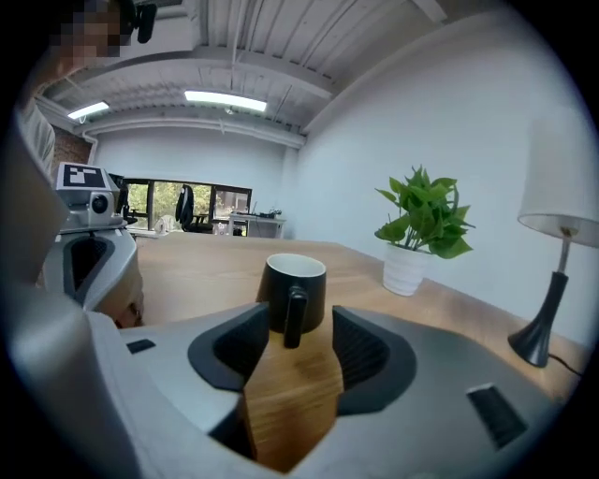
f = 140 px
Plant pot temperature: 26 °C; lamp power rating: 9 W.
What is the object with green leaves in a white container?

It is a potted plant.

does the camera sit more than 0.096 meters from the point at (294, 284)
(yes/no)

yes

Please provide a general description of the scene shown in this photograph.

The photograph shows an indoor room with pale walls, seen through a wide-angle lens from just behind a pair of gripper jaws. A wooden table holds several everyday objects, including a mug, a potted plant and a lamp. Windows and further furniture are visible in the background.

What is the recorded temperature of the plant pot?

The recorded temperature of the plant pot is 26 °C.

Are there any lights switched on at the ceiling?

Yes, there are.

